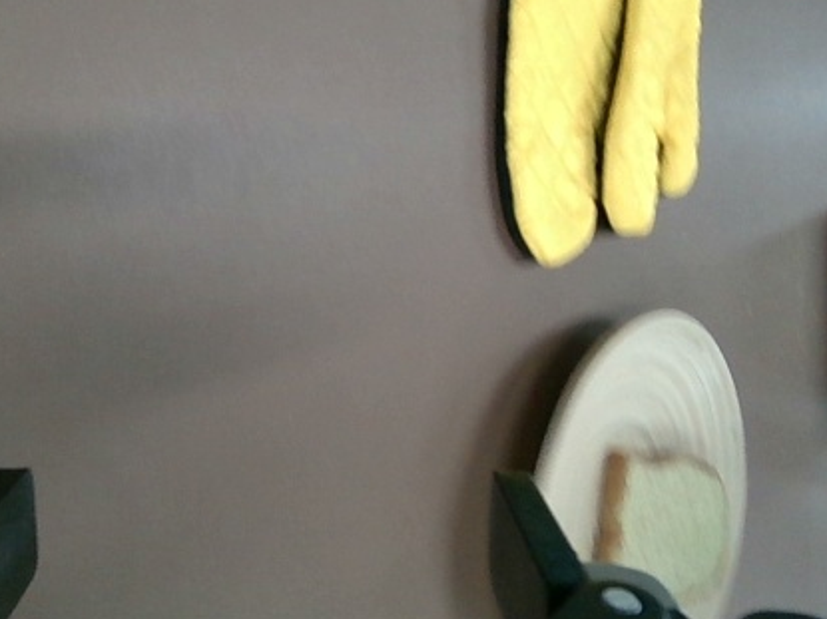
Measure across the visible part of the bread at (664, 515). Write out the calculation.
True size ~ 9.4 cm
Opposite edges: (658, 577), (670, 456)
Size in pixels = sqrt((670 - 658)**2 + (577 - 456)**2) = 122 px
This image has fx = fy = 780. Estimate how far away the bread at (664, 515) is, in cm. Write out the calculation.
Distance = focal length * true size / size in pixels = 780 * 9.4 / 122 = 60.1 cm
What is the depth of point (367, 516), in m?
0.441
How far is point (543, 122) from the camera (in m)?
0.515
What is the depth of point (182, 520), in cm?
36.6
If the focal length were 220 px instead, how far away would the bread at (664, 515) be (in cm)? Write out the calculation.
Distance = focal length * true size / size in pixels = 220 * 9.4 / 122 = 17.0 cm
